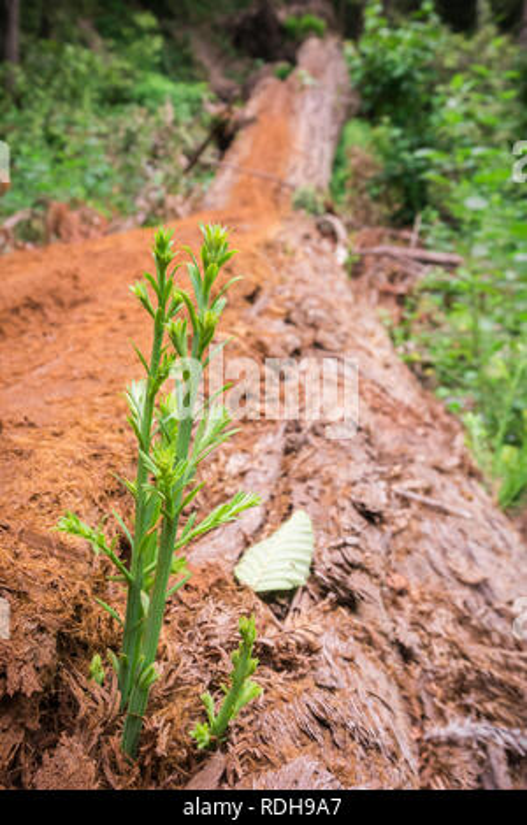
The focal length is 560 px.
Question: What distance is the green leaf near (280, 557) from the camera at? Roughly is fine. Reply in plain English.
Answer: The green leaf near (280, 557) sits 27 cm from the camera.

Question: What distance is there between pixel (69, 604) and the green leaf near (280, 557)? Roughly is fine. Reply in plain English.
Answer: The estimated distance from the green leaf near (280, 557) to pixel (69, 604) is 10 cm.

Question: Tell me how far it is between pixel (447, 567) and pixel (278, 564). Roughly is fine. Reply in plain English.
Answer: The distance of pixel (447, 567) from pixel (278, 564) is about 14 cm.

